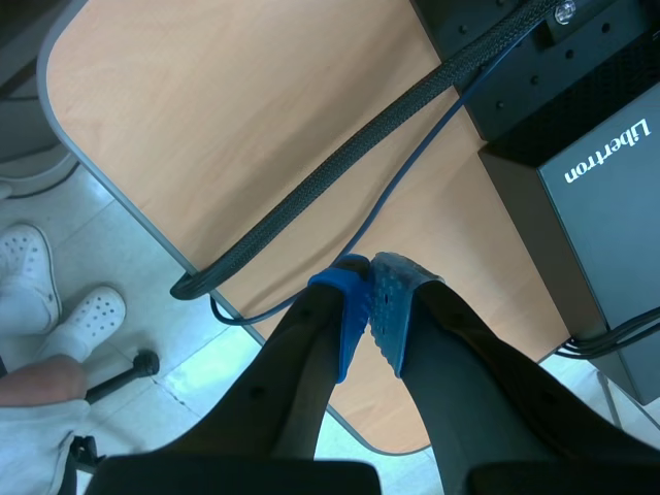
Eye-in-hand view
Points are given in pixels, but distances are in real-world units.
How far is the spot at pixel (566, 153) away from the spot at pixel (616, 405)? 154.3 cm
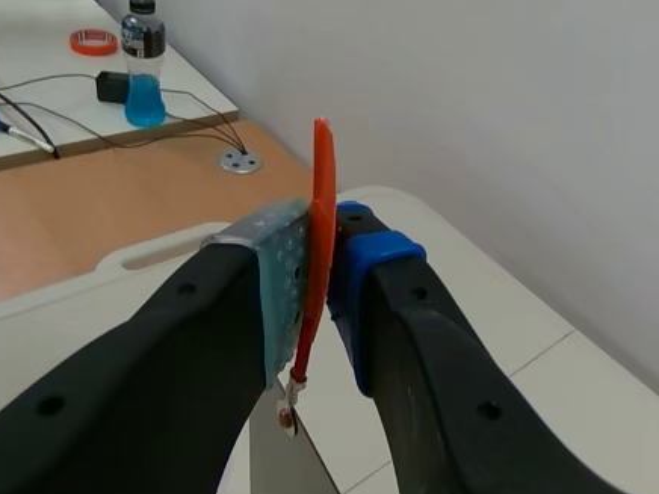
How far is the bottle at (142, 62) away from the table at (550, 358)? 81.8 cm
